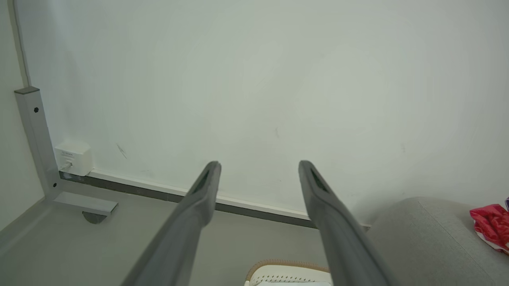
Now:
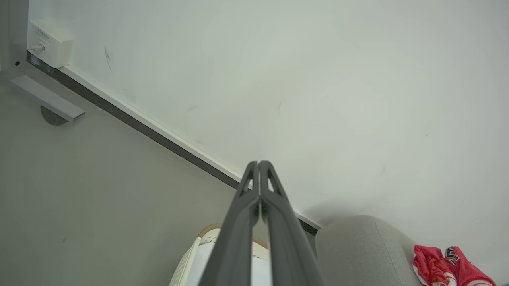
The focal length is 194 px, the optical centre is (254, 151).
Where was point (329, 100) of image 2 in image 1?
[317, 107]
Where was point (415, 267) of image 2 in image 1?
[480, 234]
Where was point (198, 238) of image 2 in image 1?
[246, 282]
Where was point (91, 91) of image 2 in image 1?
[118, 182]
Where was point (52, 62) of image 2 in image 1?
[80, 172]
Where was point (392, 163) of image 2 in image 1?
[408, 136]
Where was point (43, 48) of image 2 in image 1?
[70, 164]
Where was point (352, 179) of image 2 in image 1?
[376, 168]
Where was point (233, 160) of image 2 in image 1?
[256, 194]
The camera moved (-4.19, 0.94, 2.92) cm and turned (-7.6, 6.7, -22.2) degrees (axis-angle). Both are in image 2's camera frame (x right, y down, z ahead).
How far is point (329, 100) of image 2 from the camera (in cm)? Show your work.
In image 1: (317, 107)
Lens distortion: small
With the camera's turn undone = (317, 107) rotated by (7.6, -6.7, 22.2) degrees = (311, 105)
Shift in x = 311 - 329 = -18 px
Pixels from centre = 311 - 254 = 57 px
Depth = (focal length · move right - pixels from centre · move ahead) / shift = (194 · (-4.19) - 57 · 2.92) / (-18) = (-812.86 - 166.44) / (-18) = -979.3 / (-18) = 54.4 cm
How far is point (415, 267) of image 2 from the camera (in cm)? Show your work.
In image 1: (480, 234)
Lens distortion: too large to triangulate
Estimated depth ≈ 49.8 cm
